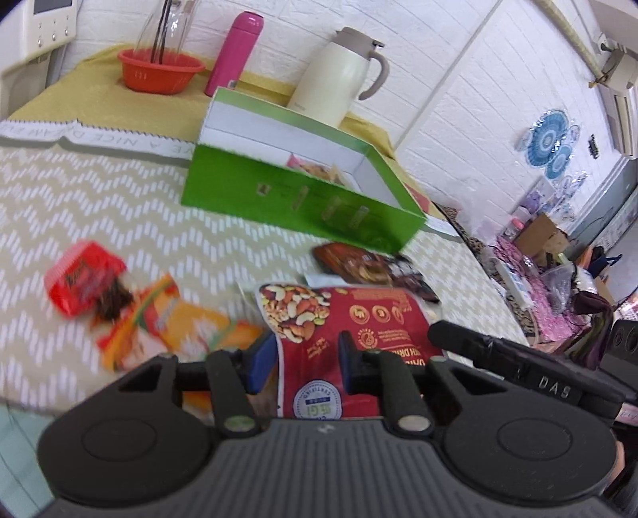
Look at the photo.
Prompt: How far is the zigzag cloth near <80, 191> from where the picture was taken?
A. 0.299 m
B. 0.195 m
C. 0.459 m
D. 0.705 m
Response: B.

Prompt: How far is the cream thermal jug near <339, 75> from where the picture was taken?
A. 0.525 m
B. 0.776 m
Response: A.

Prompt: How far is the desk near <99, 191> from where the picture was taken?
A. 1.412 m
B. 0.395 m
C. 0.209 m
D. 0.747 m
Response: C.

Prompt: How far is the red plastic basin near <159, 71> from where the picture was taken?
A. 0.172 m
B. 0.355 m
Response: B.

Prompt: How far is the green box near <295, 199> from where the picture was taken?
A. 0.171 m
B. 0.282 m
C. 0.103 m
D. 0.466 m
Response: B.

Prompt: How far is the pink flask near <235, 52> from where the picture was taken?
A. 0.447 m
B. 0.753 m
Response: A.

